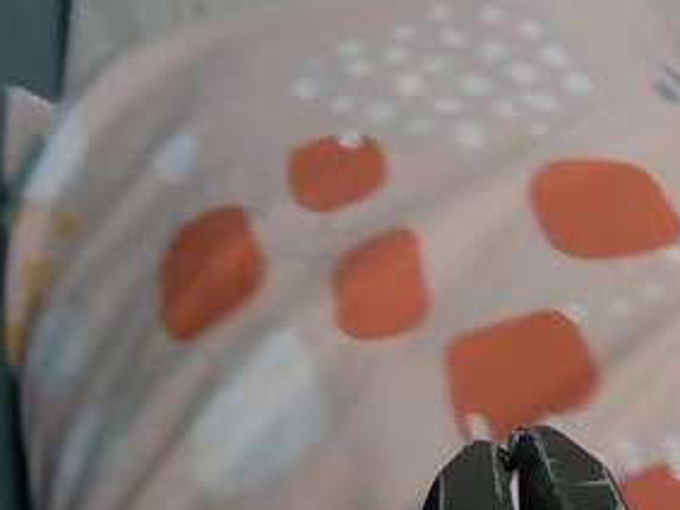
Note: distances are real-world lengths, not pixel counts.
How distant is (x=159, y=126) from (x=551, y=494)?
0.39 metres

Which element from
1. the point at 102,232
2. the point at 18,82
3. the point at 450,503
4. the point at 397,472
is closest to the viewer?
the point at 450,503

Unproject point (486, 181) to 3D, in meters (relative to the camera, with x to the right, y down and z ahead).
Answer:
(0.058, -0.028, 0.392)

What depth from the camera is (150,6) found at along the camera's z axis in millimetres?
749

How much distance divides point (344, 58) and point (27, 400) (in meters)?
0.20

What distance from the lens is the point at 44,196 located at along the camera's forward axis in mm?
462

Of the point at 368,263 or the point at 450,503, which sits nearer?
the point at 450,503

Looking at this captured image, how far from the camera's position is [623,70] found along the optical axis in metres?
0.45

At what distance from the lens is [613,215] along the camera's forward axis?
0.38 m

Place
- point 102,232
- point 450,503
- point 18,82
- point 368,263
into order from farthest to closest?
1. point 18,82
2. point 102,232
3. point 368,263
4. point 450,503

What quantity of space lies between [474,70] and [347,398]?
18.7 cm

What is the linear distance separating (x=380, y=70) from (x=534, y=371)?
185mm

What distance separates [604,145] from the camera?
40.9 cm

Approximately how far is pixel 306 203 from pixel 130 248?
0.08 metres

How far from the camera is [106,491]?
1.111 ft

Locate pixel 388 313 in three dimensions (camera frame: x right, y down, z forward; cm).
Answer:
(1.7, 2.1, 34.7)

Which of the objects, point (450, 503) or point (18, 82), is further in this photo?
point (18, 82)

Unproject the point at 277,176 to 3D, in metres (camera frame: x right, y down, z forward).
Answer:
(-0.025, -0.030, 0.412)

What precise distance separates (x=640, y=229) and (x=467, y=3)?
0.17 metres

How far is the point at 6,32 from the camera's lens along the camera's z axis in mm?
552

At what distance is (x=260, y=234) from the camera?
0.39 meters

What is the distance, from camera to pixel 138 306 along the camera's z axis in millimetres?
388

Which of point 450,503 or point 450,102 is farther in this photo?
point 450,102
